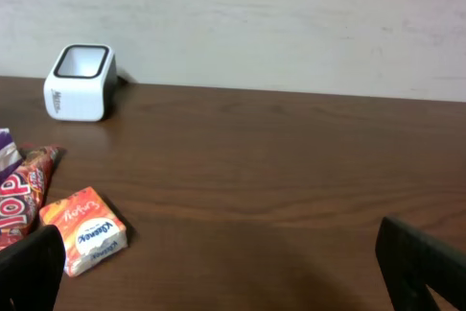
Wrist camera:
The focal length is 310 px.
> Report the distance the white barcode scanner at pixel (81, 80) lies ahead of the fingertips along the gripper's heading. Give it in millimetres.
377
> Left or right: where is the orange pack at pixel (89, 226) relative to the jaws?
left
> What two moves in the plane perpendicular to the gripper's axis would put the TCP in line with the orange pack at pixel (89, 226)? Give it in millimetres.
107 left, 108 down
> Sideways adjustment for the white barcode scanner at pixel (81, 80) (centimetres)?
19.8 left
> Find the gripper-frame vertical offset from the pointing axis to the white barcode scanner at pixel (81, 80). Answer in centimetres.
4.2 down
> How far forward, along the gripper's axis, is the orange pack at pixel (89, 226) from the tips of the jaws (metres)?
0.136
